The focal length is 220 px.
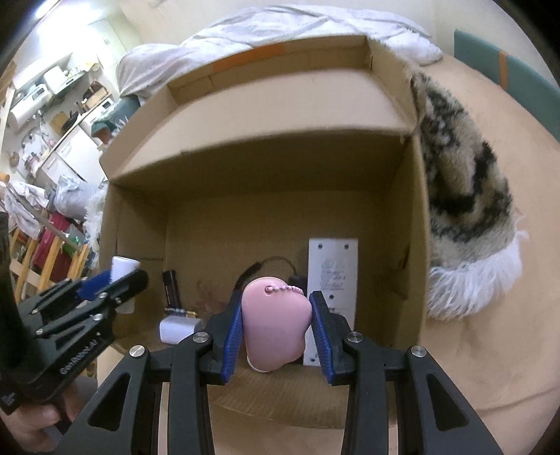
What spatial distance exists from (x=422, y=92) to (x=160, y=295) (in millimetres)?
338

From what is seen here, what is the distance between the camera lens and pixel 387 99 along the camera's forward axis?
119 mm

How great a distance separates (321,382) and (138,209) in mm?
270

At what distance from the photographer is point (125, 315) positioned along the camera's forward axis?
195 millimetres

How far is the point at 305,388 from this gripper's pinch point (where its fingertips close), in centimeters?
8.4

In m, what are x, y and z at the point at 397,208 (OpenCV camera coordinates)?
(0.092, -0.027, 0.149)

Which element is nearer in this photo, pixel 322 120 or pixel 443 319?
pixel 322 120

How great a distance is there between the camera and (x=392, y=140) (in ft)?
0.345

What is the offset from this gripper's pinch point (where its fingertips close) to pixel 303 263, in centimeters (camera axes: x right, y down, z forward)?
(2.3, -1.6, 8.0)

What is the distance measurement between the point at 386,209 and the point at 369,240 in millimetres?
34

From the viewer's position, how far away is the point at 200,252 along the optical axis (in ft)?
0.814

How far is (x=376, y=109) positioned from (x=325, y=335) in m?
0.138

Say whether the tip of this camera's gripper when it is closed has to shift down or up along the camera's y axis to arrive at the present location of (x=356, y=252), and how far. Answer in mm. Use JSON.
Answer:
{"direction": "up", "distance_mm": 28}

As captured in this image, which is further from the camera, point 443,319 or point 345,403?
point 443,319

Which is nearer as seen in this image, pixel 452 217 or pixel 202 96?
pixel 452 217

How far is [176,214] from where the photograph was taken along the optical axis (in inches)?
10.47

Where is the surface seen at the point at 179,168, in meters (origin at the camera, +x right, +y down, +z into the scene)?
(-0.085, -0.063, 0.162)

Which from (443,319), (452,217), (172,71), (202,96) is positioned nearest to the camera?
(443,319)

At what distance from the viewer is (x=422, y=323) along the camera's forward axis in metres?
0.088

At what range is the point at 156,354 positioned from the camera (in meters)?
0.067

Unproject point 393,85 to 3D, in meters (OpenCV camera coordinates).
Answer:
(0.088, -0.119, 0.114)

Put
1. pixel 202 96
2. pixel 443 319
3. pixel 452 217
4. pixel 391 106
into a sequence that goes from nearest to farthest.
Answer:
1. pixel 391 106
2. pixel 443 319
3. pixel 452 217
4. pixel 202 96

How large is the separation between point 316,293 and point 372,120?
0.107m

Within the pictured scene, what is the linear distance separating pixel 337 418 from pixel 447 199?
0.767ft

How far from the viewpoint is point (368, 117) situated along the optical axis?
108 mm

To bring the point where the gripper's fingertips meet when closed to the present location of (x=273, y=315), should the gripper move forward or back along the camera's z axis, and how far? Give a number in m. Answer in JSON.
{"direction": "back", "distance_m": 0.028}

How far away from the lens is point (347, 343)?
0.072m
